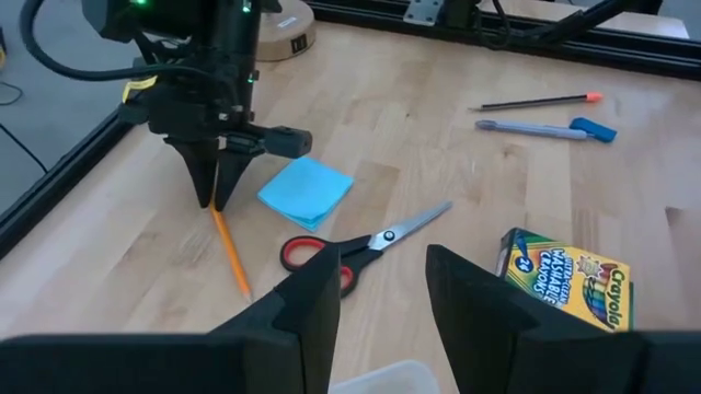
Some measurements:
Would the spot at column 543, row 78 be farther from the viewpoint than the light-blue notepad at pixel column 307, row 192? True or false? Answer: true
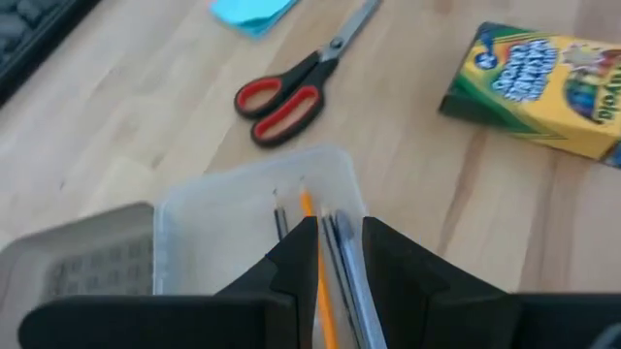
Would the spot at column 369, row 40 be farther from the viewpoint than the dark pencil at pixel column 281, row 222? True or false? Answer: true
